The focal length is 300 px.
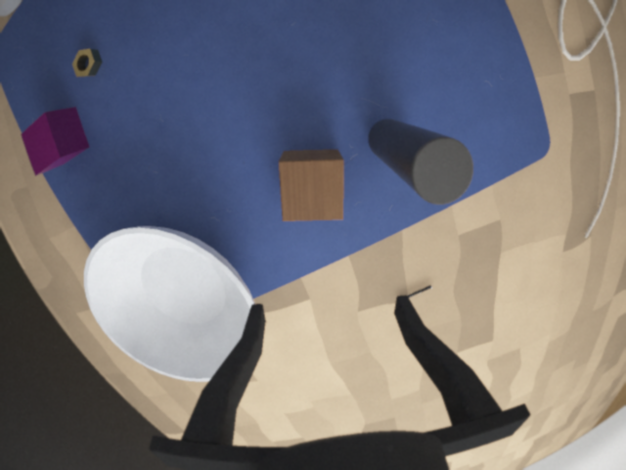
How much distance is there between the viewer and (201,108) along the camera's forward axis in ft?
0.47

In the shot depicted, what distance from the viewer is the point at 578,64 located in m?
0.12

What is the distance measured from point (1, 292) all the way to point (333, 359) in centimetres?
50.4

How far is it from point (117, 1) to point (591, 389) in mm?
724

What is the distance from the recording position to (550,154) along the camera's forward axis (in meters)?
0.15

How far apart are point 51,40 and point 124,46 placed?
6.7 cm

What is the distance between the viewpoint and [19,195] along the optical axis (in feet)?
0.53

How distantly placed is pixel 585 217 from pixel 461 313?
133 millimetres

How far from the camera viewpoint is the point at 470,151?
153 mm

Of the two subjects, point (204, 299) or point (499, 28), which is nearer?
point (499, 28)

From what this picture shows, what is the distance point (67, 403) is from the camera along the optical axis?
0.34m

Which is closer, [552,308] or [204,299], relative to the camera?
[204,299]

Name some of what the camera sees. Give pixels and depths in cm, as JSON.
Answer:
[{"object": "bolt", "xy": [420, 291], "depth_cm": 19.3}, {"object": "cylinder", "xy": [424, 160], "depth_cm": 8.4}, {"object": "block", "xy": [311, 185], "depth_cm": 13.3}, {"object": "bowl", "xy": [166, 300], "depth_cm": 19.1}, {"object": "nut", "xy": [82, 62], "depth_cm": 12.2}]

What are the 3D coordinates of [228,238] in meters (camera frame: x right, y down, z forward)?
(-0.050, 0.002, 0.176)

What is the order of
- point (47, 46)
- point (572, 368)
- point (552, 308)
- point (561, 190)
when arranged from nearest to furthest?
point (47, 46) → point (561, 190) → point (552, 308) → point (572, 368)

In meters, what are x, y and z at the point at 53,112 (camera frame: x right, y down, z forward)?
(-0.146, -0.069, 0.116)

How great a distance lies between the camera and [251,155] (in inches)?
6.10

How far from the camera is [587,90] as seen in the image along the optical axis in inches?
5.20
